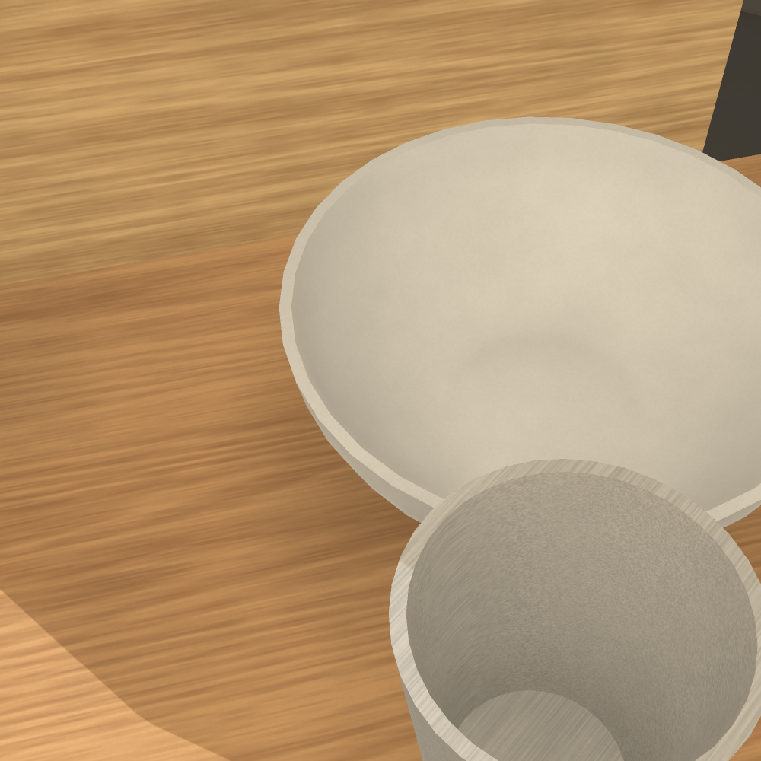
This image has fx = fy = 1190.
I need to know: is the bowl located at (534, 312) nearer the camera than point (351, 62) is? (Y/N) Y
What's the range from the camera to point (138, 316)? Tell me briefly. 13.9 inches.
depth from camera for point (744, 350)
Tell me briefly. Estimated at 12.6 inches.
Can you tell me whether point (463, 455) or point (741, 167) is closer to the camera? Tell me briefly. Pretty sure it's point (463, 455).
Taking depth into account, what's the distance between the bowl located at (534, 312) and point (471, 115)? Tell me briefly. Around 17.7 inches.
